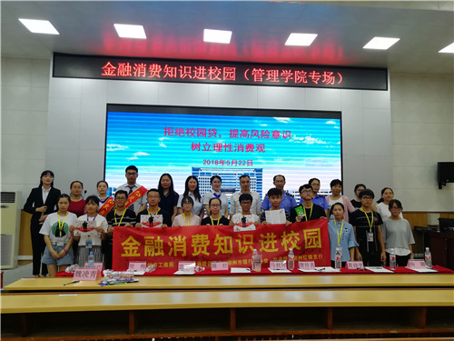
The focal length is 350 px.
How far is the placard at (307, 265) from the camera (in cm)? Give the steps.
Endpoints: (298, 266), (315, 265)
Physical size ≈ 19.1 cm
Apparent size = √((315 - 298)² + (266 - 265)²) = 17 px
Depth = focal length × physical size / apparent size = 350 × 19.1 / 17 = 393.2 cm
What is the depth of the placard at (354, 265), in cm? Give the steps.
Endpoints: (345, 266), (364, 267)
Physical size ≈ 21.5 cm
Apparent size = √((364 - 345)² + (267 - 266)²) = 19 px
Depth = focal length × physical size / apparent size = 350 × 21.5 / 19 = 396.1 cm
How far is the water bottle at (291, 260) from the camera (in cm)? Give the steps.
Endpoints: (291, 248), (290, 270)
Physical size ≈ 25.2 cm
Apparent size = √((291 - 290)² + (270 - 248)²) = 22 px
Depth = focal length × physical size / apparent size = 350 × 25.2 / 22 = 400.9 cm
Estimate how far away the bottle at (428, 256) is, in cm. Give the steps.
Endpoints: (427, 247), (428, 268)
Physical size ≈ 24.8 cm
Apparent size = √((428 - 427)² + (268 - 247)²) = 21 px
Depth = focal length × physical size / apparent size = 350 × 24.8 / 21 = 413.3 cm
